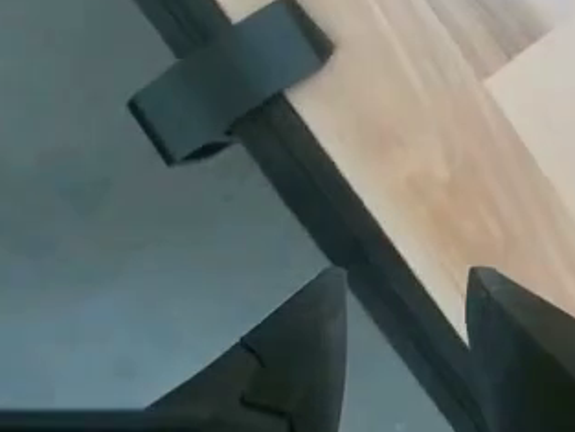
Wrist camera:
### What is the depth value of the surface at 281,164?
Around 197 millimeters.

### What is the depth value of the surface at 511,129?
Around 188 millimeters.

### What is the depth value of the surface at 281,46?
Around 183 millimeters.

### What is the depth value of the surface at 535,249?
Around 193 millimeters.

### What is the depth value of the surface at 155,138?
Around 194 millimeters.

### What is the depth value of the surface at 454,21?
Around 185 millimeters.

